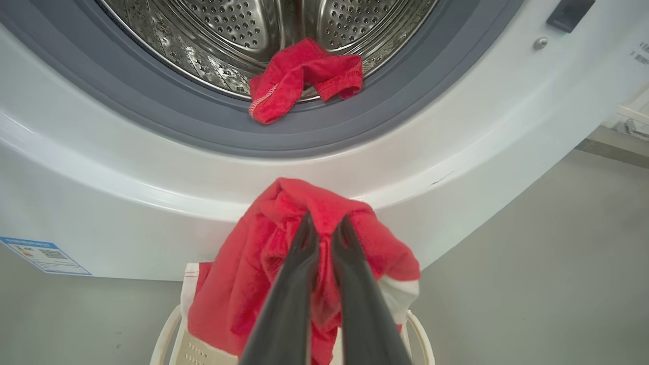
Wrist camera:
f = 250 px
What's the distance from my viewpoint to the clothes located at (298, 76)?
236 millimeters
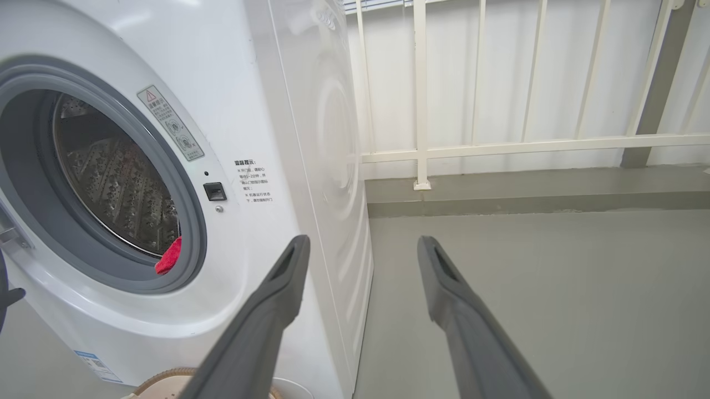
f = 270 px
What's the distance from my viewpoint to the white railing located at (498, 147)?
996 millimeters
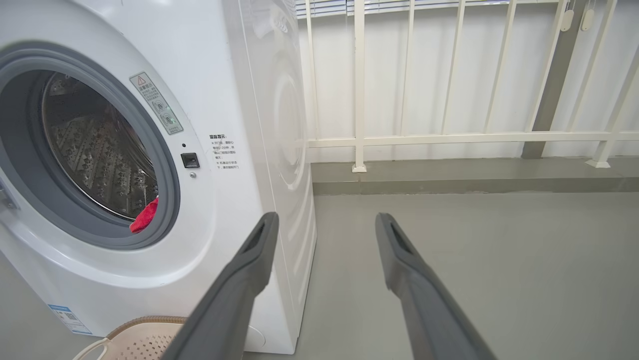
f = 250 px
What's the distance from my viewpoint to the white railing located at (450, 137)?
1071 millimeters
